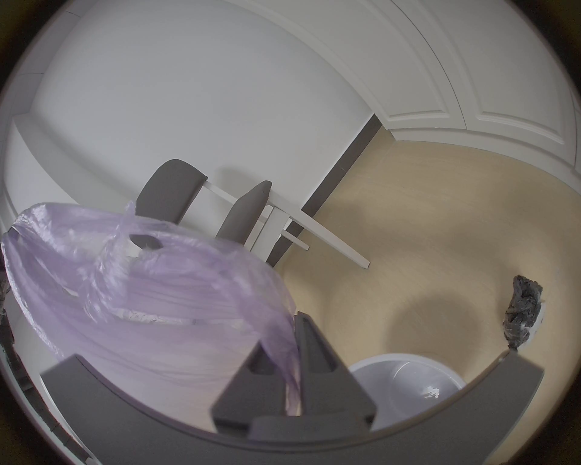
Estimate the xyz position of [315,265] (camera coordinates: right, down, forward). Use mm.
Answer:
(116, 152, 725)

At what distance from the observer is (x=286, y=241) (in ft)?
3.175

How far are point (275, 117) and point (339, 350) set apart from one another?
1.001 metres

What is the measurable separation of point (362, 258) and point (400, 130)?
2.039 feet

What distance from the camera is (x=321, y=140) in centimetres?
76.4

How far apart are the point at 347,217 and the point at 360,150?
47.1cm

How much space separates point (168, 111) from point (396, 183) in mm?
1091

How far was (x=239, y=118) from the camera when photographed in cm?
62.7

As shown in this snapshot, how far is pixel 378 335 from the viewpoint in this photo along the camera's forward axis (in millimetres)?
358

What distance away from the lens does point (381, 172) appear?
0.645 m

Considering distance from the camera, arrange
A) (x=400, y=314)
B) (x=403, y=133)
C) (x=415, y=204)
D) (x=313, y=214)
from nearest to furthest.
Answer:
(x=400, y=314)
(x=415, y=204)
(x=403, y=133)
(x=313, y=214)

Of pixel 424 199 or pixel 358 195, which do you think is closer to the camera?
pixel 424 199

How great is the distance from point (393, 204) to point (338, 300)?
0.416 metres

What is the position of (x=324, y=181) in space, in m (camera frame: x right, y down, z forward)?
(0.198, -0.295, 0.867)

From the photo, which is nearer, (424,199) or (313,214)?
(424,199)

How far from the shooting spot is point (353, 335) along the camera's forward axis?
417 mm

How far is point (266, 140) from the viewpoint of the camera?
0.703 m

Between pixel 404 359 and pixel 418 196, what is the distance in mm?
524

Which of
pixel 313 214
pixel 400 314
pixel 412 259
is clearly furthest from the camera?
pixel 313 214

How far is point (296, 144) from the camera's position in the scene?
747 mm

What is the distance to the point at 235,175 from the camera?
74.3 centimetres

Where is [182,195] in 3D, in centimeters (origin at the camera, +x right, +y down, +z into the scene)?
(-41.6, -14.2, 52.2)
